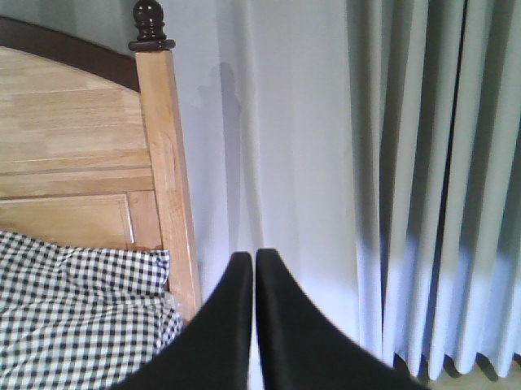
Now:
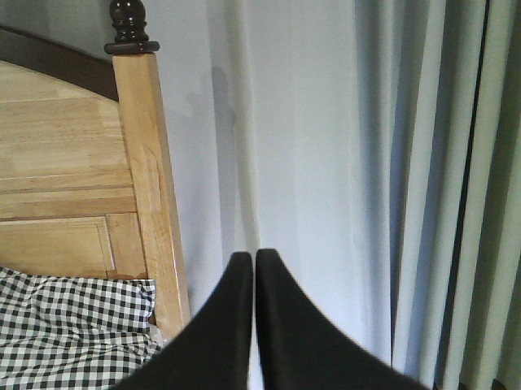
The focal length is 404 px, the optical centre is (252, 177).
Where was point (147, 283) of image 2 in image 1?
[163, 254]
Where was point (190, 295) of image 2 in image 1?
[200, 267]
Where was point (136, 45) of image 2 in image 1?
[156, 43]
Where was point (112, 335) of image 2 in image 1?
[132, 298]
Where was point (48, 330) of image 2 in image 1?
[77, 292]
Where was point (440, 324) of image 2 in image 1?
[426, 298]
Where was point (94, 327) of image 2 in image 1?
[116, 291]
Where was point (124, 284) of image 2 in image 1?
[143, 254]
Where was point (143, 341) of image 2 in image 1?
[159, 303]
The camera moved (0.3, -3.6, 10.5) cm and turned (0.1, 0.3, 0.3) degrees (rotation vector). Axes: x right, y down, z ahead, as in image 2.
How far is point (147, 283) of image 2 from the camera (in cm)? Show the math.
Match in image 1: (163, 254)
Lens distortion: small
Corrected for the turn = (163, 254) rotated by (-0.1, -0.3, -0.3) degrees = (161, 255)
Disparity in y = 255 − 283 = -28 px
Pixels from centre = 255 − 177 = 78 px
Depth = (focal length × move down − pixels from centre × move ahead) ÷ disparity = (404 × (-3.6) − 78 × 10.5) ÷ (-28) = (-1454.4 − 819) ÷ (-28) = -2273.4 ÷ (-28) = 81.2 cm
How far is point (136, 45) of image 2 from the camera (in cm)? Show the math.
Match in image 1: (156, 43)
Lens distortion: small
Corrected for the turn = (156, 43) rotated by (-0.1, -0.3, -0.3) degrees = (153, 44)
Disparity in x = 153 − 136 = 17 px
Pixels from centre = 153 − 252 = -99 px
Depth = (focal length × move right − pixels from centre × move ahead) ÷ disparity = (404 × 0.3 − (-99) × 10.5) ÷ 17 = (121.2 − (-1039.5)) ÷ 17 = 1160.7 ÷ 17 = 68.3 cm
